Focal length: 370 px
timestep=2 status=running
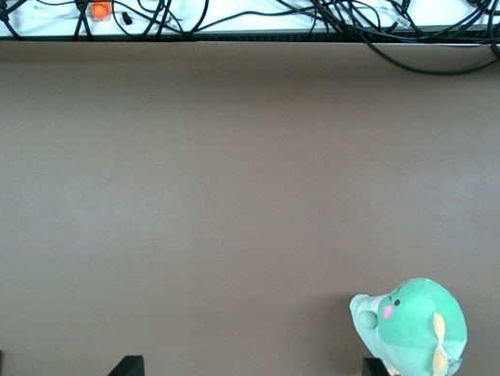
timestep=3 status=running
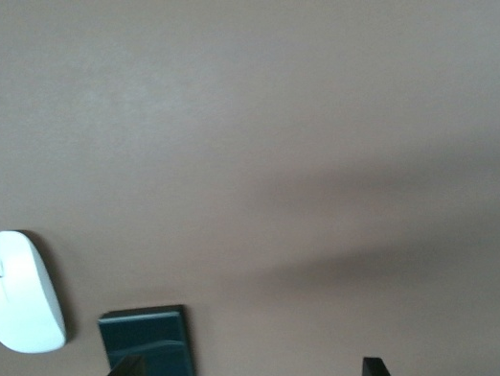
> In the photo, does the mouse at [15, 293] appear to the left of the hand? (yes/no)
Yes
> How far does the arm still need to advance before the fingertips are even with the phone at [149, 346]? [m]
0.156 m
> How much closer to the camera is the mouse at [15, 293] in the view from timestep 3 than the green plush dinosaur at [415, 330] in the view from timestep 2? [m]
0.122 m
